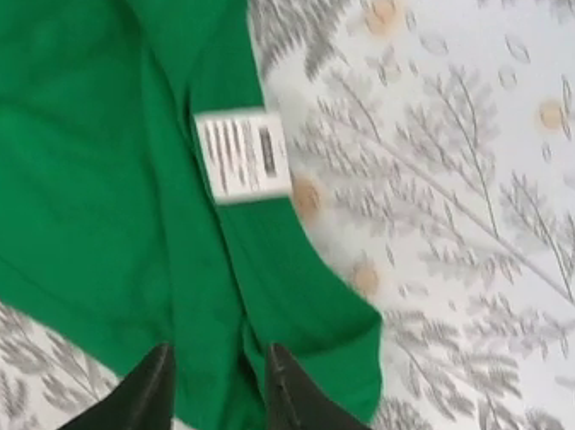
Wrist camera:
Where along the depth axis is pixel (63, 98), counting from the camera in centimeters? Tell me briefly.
Roughly 27 cm from the viewpoint.

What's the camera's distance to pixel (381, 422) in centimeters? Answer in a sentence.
The depth is 29 cm.

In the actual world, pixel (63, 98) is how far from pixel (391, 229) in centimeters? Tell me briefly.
Looks like 14 cm.

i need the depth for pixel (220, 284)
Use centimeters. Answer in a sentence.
The camera is 26 cm from pixel (220, 284).

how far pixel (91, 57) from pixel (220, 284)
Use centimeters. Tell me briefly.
approx 10 cm

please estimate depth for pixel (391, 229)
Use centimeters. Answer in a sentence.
That's 28 cm.

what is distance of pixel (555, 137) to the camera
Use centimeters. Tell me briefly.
Close to 28 cm.

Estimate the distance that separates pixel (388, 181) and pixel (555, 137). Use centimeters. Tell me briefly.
Around 7 cm.

